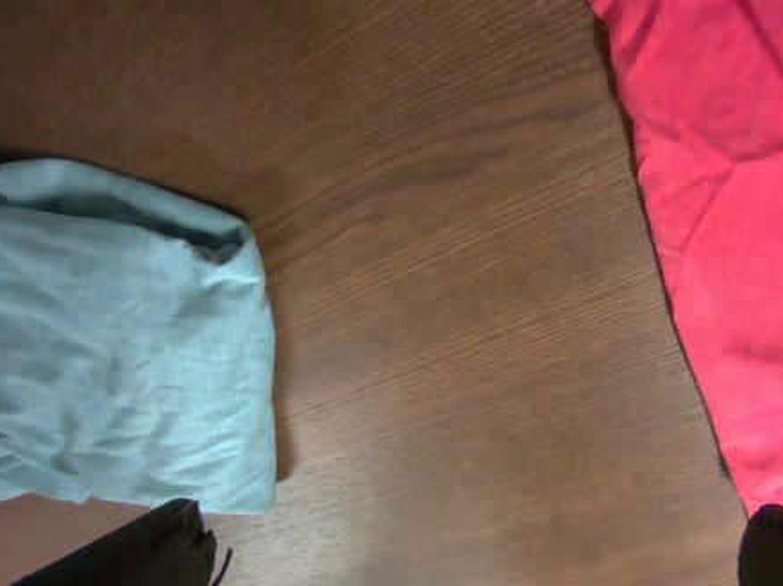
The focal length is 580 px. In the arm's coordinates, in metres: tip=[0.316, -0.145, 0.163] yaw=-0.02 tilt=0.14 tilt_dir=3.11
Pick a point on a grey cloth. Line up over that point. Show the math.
Grey cloth: pixel (92, 320)
Spot straight below the gripper: (533, 237)
Gap right in the picture ≈ -0.230 m
Gap up in the picture ≈ -0.057 m
Picture right, in the arm's axes = (cos(yaw), sin(yaw)) = (cos(-0.02), sin(-0.02)) = (1.000, -0.020)
Picture up, in the arm's axes = (-sin(yaw), cos(yaw)) = (0.020, 1.000)
Move = gap right * picture right + gap up * picture up = -0.230 * (1.000, -0.020) + (-0.057) * (0.020, 1.000) = (-0.231, -0.052) m
New position = tip + move = (0.316, -0.145) + (-0.231, -0.052) = (0.085, -0.197) m
Length of the move = sqrt((-0.231)^2 + (-0.052)^2) = 0.237 m
Already lined up (within 0.02 m)? 0.237 >= 0.02, so no
